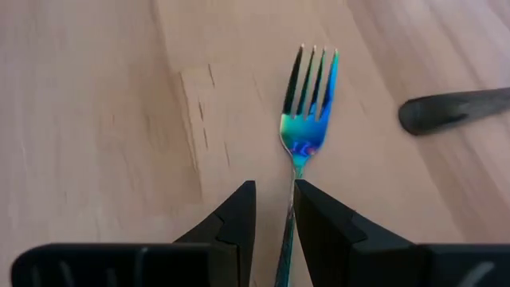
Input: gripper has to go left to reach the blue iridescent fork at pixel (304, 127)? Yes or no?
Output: No
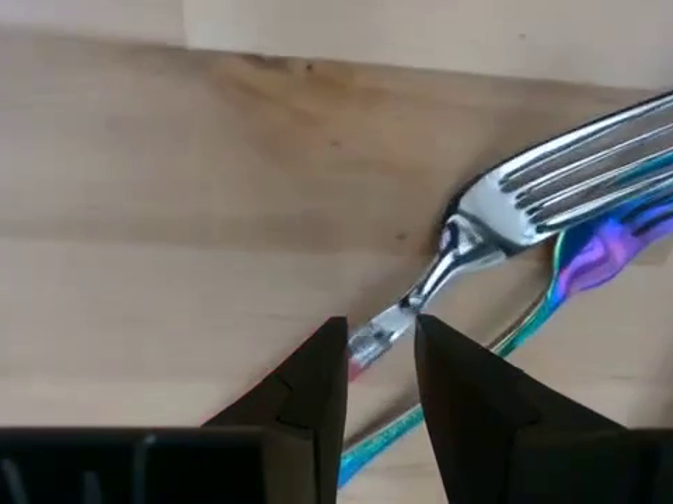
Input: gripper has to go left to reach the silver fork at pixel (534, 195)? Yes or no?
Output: No
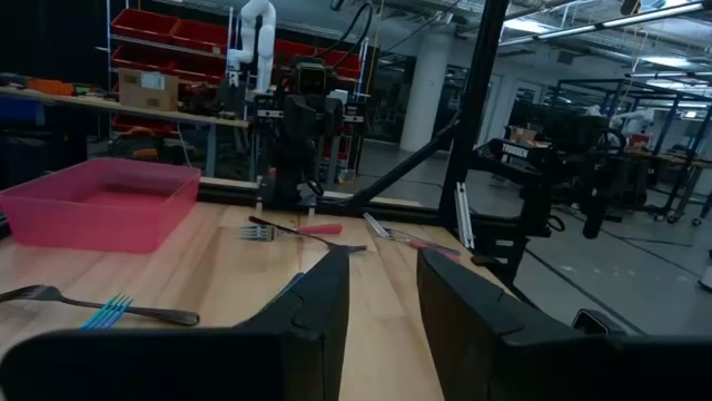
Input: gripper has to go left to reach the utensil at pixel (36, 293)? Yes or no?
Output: Yes
